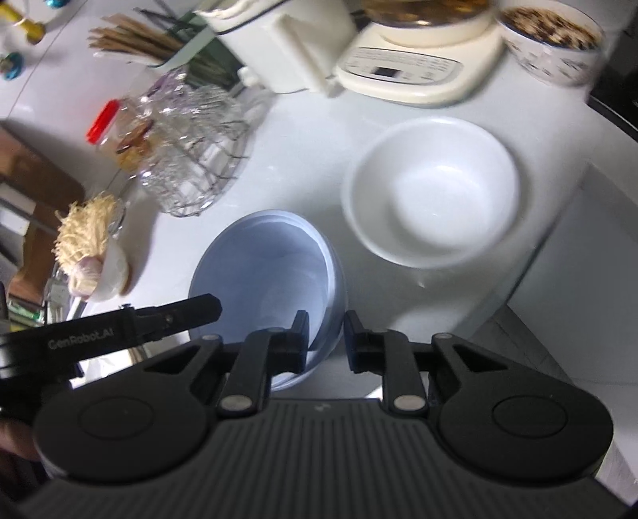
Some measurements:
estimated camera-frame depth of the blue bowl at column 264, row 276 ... 20.4 centimetres.
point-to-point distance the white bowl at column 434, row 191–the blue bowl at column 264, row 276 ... 15.0 centimetres.
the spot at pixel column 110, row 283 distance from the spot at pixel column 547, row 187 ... 52.6 centimetres.
